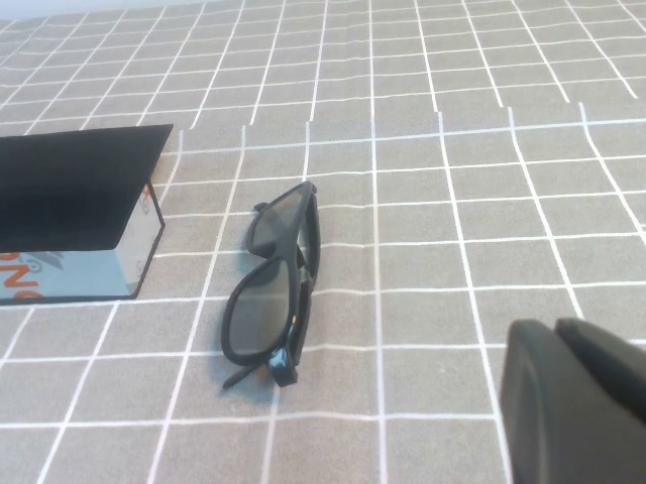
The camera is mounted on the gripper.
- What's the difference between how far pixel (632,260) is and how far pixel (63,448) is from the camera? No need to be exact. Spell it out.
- fifty-nine millimetres
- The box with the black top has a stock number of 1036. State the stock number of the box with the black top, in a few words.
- Stock number 1036
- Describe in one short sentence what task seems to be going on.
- A gripper seems to be approaching a pair of sunglasses lying near a box, perhaps to pick them up.
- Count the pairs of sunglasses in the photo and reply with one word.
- One
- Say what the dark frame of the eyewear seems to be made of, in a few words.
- Dark plastic
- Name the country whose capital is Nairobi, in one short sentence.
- Nairobi is the capital of Kenya.
